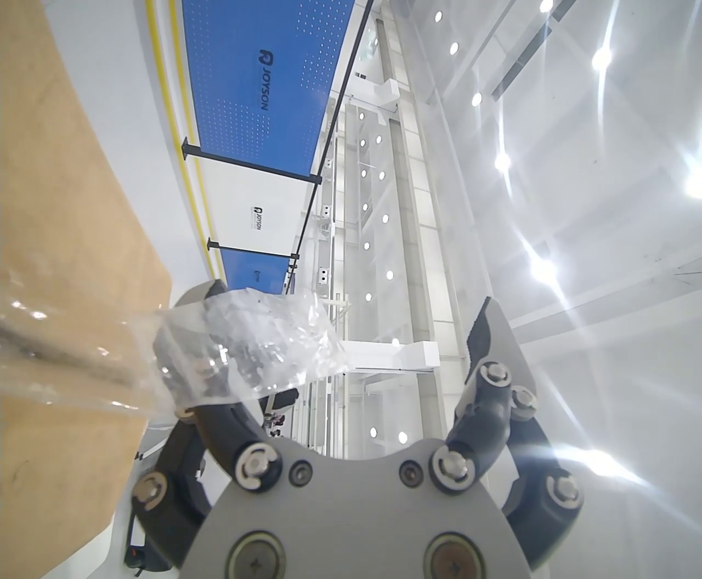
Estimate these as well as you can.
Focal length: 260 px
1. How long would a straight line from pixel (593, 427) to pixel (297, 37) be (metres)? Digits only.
5.51
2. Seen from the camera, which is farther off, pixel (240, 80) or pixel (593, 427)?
pixel (593, 427)
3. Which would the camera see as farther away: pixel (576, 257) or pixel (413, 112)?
pixel (413, 112)
